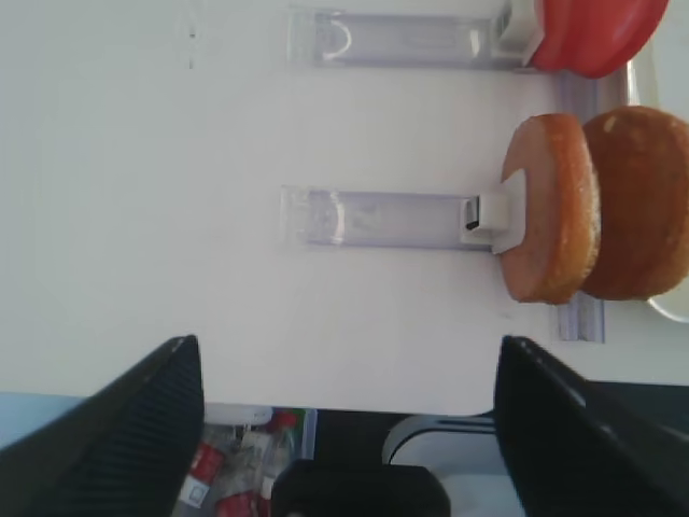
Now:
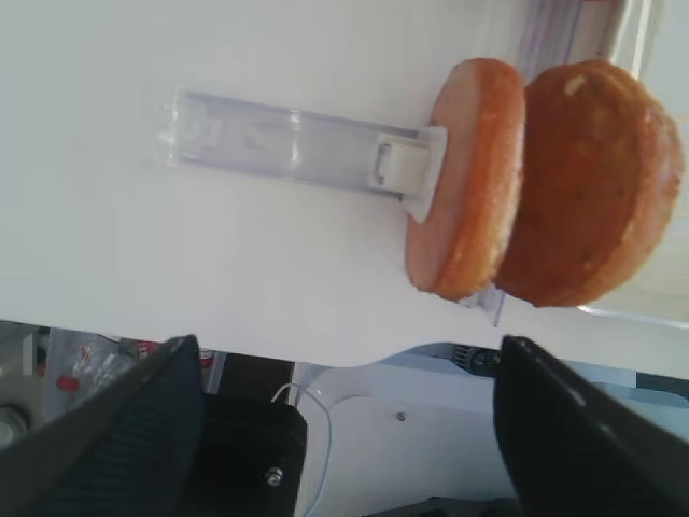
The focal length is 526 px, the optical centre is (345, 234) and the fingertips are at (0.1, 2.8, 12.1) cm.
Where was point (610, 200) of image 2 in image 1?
[668, 185]
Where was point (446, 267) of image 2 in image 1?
[556, 253]
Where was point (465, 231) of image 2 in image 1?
[565, 218]
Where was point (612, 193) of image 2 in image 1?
[667, 179]
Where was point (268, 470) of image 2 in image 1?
out of view
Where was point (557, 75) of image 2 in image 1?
[594, 123]
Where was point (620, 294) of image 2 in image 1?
out of view
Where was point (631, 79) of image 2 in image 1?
[651, 106]
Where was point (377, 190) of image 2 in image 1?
[467, 247]
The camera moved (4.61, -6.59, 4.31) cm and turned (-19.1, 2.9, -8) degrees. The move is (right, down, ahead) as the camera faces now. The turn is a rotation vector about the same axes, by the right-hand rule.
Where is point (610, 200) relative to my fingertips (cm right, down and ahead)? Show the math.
Match in image 1: (668, 185)
Lens distortion: small
Corrected for the turn = (668, 185) rotated by (19.1, -2.9, 8) degrees = (671, 49)
Shift in y = 49 - 200 = -151 px
Pixels from centre = 49 - 234 = -185 px
Depth = (focal length * move down - pixels from centre * move ahead) / shift = (526 * (-6.59) - (-185) * 4.31) / (-151) = (-3466.34 - (-797.35)) / (-151) = -2668.99 / (-151) = 17.7 cm
Right of the camera = (x - centre x) * depth / focal length = (610 - 345) * 17.7 / 526 = 8.9 cm
Down from the camera = (y - centre y) * depth / focal length = (200 - 234) * 17.7 / 526 = -1.1 cm
From the fingertips = (right, down, depth) - fingertips = (8.9, -1.1, 17.7) - (0.1, 2.8, 12.1) = (8.8, -3.9, 5.6) cm
Between the fingers? no
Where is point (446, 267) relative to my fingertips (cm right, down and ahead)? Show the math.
Match in image 1: (556, 253)
Lens distortion: small
Corrected for the turn = (556, 253) rotated by (19.1, -2.9, 8) degrees = (540, 103)
Shift in y = 103 - 267 = -164 px
Pixels from centre = 103 - 234 = -131 px
Depth = (focal length * move down - pixels from centre * move ahead) / shift = (526 * (-6.59) - (-131) * 4.31) / (-164) = (-3466.34 - (-564.61)) / (-164) = -2901.73 / (-164) = 17.7 cm
Right of the camera = (x - centre x) * depth / focal length = (446 - 345) * 17.7 / 526 = 3.4 cm
Down from the camera = (y - centre y) * depth / focal length = (267 - 234) * 17.7 / 526 = 1.1 cm
From the fingertips = (right, down, depth) - fingertips = (3.4, 1.1, 17.7) - (0.1, 2.8, 12.1) = (3.3, -1.7, 5.6) cm
Between the fingers? no
